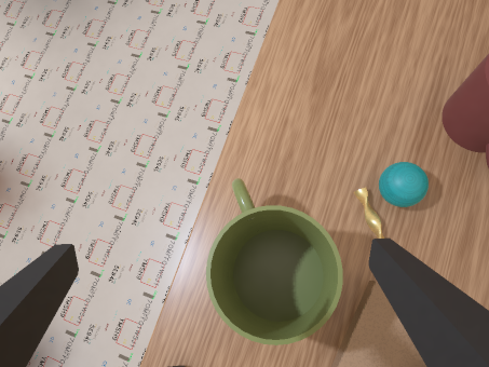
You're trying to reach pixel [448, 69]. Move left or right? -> I'm going with right.
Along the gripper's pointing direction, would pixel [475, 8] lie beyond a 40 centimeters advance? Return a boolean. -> False
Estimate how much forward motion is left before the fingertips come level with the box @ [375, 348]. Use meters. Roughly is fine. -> 0.10 meters along the approach axis.
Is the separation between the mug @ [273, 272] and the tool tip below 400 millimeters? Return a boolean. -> True
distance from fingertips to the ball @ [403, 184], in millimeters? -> My estimate: 221 millimeters.
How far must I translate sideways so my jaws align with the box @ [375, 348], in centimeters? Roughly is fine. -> For the box @ [375, 348]: 12 centimeters to the right.
